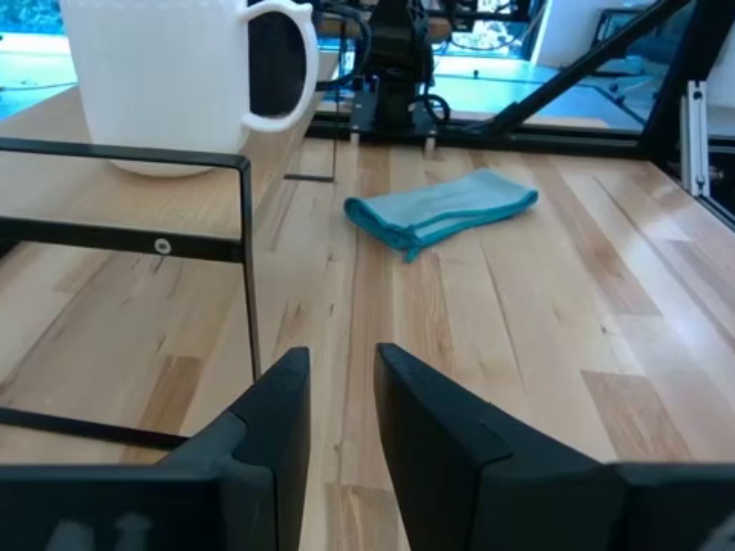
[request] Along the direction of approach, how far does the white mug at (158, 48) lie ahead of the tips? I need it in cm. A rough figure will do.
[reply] The white mug at (158, 48): 13 centimeters.
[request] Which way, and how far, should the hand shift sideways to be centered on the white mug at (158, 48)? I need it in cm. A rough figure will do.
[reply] From here, 7 centimeters left.
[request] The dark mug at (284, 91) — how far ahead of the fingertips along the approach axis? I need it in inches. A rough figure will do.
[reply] Approximately 8 inches.
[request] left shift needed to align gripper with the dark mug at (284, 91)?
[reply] yep
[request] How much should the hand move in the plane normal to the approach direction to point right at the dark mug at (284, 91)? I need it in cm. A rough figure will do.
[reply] Shift 2 centimeters left and 6 centimeters up.
